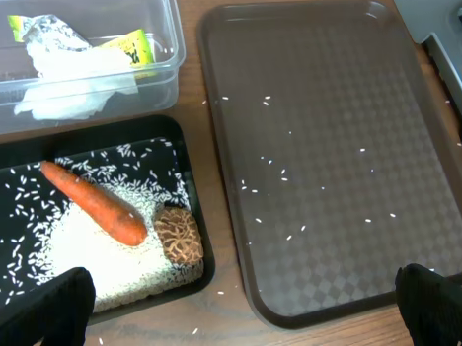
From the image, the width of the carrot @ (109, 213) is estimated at 2.3 cm.
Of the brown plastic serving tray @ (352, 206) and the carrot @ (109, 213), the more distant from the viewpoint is the brown plastic serving tray.
